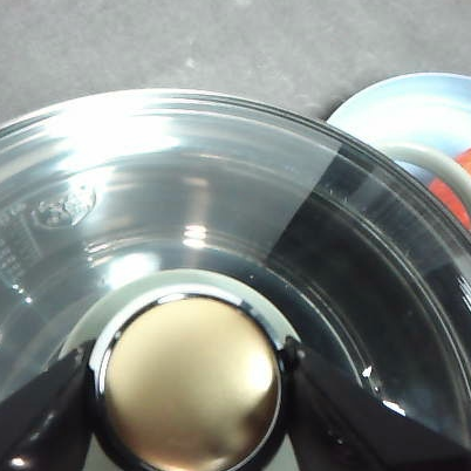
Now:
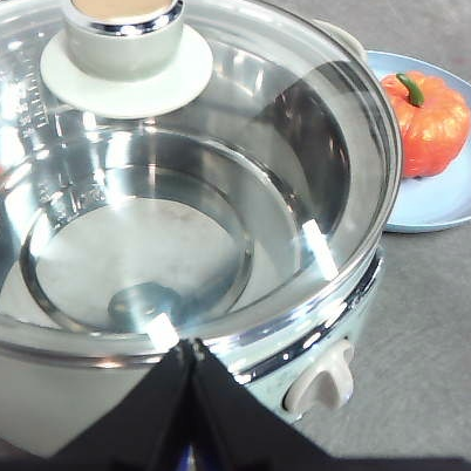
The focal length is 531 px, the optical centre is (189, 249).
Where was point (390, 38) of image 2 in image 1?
[468, 29]
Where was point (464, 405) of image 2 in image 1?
out of view
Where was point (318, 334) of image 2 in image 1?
out of view
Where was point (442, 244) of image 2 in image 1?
out of view
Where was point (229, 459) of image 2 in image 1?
on the gripper
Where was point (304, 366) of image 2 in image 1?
out of view
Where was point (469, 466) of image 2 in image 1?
on the gripper
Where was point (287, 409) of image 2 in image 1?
out of view
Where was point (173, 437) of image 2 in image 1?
on the gripper
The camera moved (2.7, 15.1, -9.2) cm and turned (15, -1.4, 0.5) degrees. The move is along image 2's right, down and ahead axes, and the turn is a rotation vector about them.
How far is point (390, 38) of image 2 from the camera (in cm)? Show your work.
In image 1: (468, 29)
Lens distortion: small
Corrected for the turn = (468, 29) rotated by (-15, 1.4, -0.5) degrees = (463, 175)
Shift in y = 175 - 38 = 137 px
Pixels from centre = 175 - 249 = -74 px
Depth = (focal length * move down - pixels from centre * move ahead) / shift = (531 * 15.1 - (-74) * (-9.2)) / 137 = (8018.1 - 680.8) / 137 = 7337.3 / 137 = 53.6 cm
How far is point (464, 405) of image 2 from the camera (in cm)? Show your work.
In image 1: out of view, so can't triangulate
Depth ~ 31.1 cm
